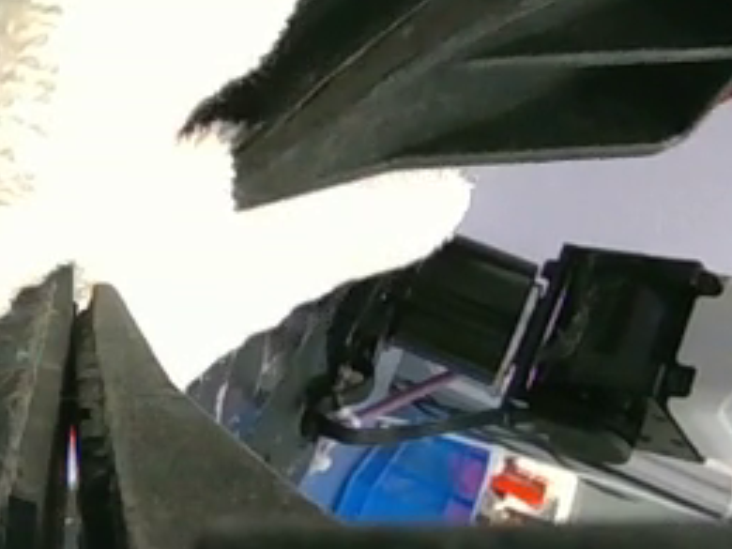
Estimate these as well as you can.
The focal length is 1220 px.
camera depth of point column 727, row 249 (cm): 87
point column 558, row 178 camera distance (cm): 88
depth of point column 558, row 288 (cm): 59
